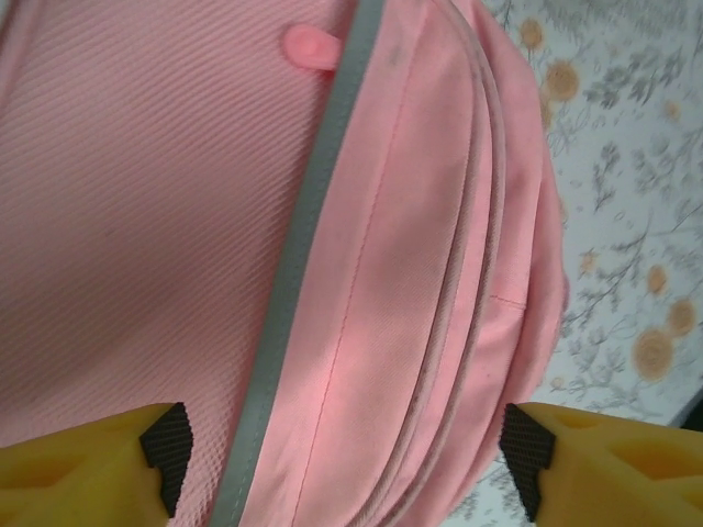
Question: Depth estimate for the surface at (71,193), please.
(A) 5.9 centimeters
(B) 12.5 centimeters
Answer: B

Question: Depth estimate for the surface at (509,271), please.
(A) 9.0 centimeters
(B) 18.7 centimeters
Answer: B

Question: Depth estimate for the surface at (91,367), please.
(A) 12.4 centimeters
(B) 20.1 centimeters
Answer: A

